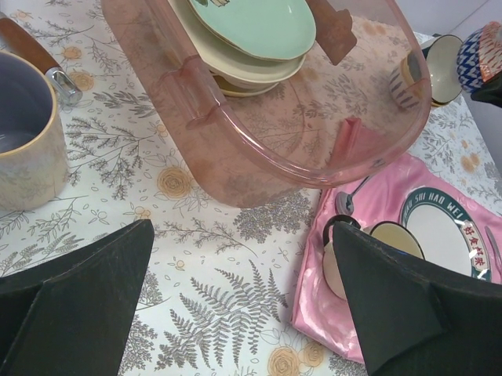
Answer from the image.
**Question:** If I push the pale mug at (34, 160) from its right side, will it move toward the centre or away from the centre of the photo? Return JSON.
**Answer:** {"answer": "away from the centre"}

**Question:** If you cut the picture in two and binned the half without the pale mug, which half, right or left, did you bin? Return JSON.
**Answer:** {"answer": "right"}

